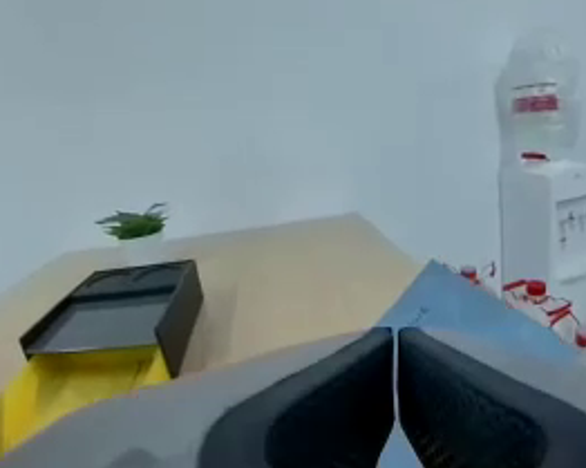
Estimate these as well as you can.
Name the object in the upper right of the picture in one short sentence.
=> It is a large clear plastic water bottle.
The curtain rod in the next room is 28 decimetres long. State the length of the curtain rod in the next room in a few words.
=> 28 decimetres
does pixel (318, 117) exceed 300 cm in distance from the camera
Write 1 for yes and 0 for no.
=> 0
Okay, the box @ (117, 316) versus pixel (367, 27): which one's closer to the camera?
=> the box @ (117, 316)
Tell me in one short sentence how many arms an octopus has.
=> An octopus has eight arms.
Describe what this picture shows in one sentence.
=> A dark two-fingered gripper is in front of a light wooden table with a potted plant, a black and yellow box-like object and a blue sheet-like item, while a water dispenser and red-capped bottles stand to the right.
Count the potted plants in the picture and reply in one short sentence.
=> There is one potted plant.
